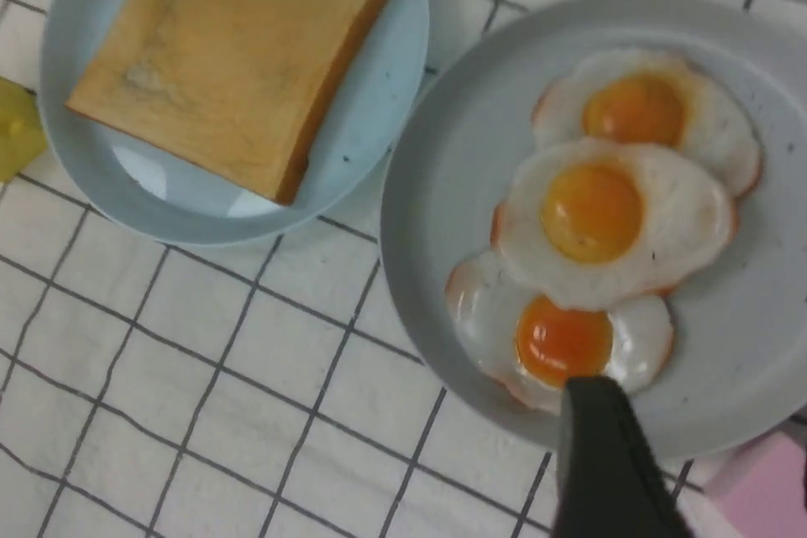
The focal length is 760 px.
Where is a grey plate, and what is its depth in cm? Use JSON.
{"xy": [773, 310], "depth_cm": 28.4}
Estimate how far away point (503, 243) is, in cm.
29.4
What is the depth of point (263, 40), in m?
0.337
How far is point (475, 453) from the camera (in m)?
0.306
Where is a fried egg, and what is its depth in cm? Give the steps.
Pixel: (631, 98)
Endpoints: (548, 86), (754, 138)
Apparent size = √((754 − 548)² + (138 − 86)²) = 212 px
True size ≈ 8.1 cm
Distance from the camera = focal length × true size ÷ apparent size = 760 × 8.1 ÷ 212 = 29.0 cm
